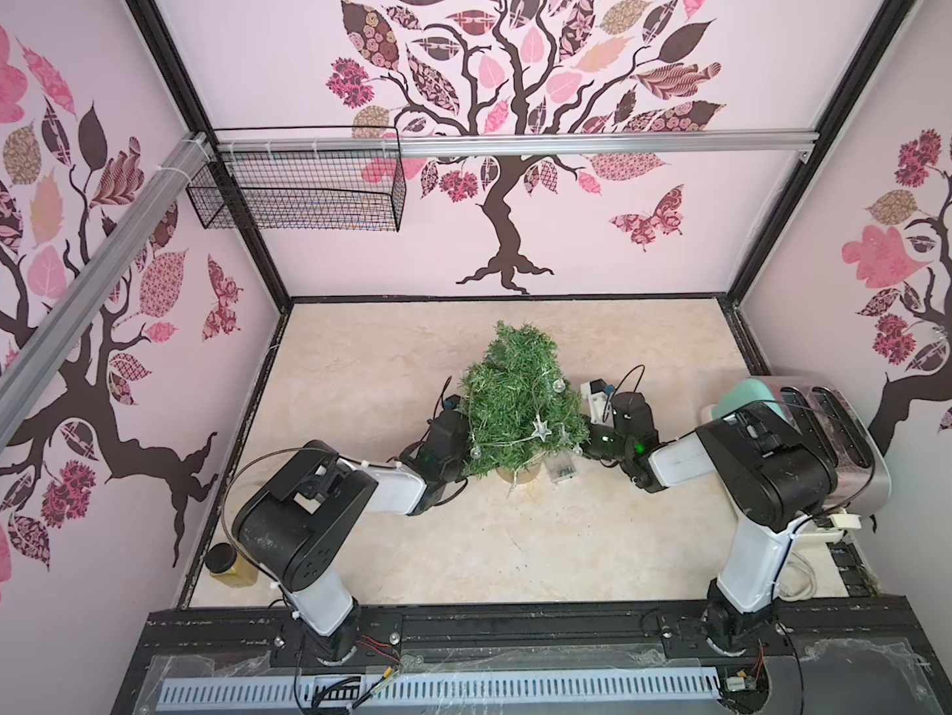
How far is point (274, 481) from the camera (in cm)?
50.0
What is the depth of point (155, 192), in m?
0.773
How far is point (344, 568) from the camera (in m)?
0.831
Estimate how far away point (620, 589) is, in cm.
80.3
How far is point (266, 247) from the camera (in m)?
1.140
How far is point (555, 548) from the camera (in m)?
0.847
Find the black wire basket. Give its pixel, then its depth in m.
(366, 191), 0.829 m
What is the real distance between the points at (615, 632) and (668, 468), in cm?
29.1
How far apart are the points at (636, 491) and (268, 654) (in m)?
0.679
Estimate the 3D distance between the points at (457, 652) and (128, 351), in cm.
69.7
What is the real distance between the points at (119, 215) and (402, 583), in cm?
73.8
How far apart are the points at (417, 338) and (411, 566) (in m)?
0.524
